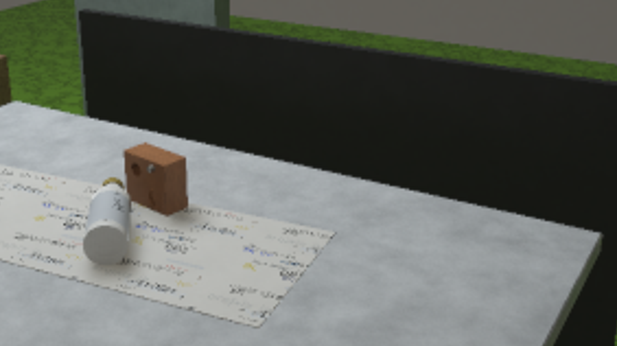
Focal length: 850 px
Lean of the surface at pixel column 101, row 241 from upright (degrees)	1
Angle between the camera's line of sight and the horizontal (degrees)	23
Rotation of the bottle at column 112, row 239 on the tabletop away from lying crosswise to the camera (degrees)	81
